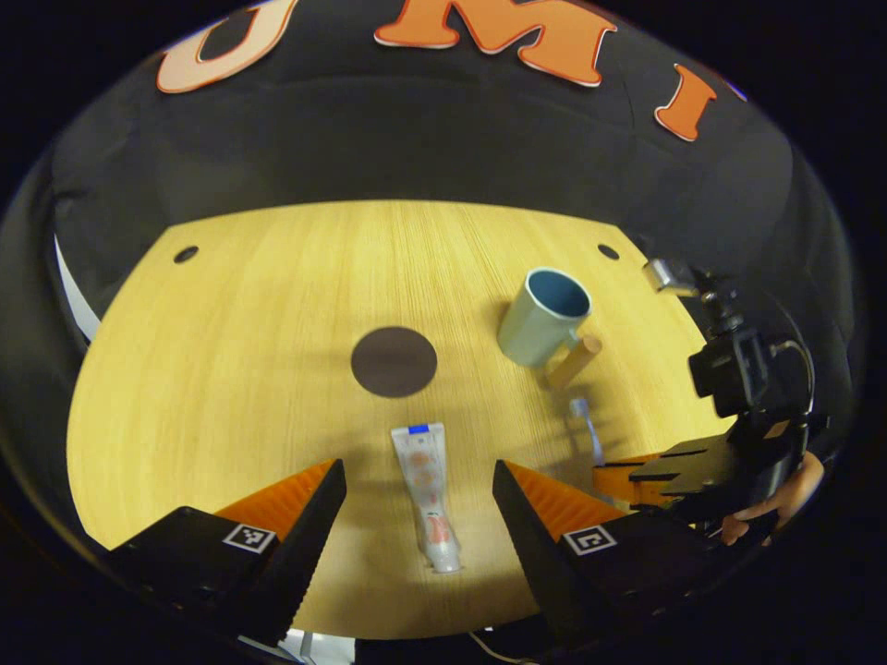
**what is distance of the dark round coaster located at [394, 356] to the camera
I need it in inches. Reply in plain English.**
Close to 13.8 in.

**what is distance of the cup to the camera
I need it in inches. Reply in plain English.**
Close to 11.6 in.

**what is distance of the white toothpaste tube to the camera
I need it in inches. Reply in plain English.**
Close to 9.5 in.

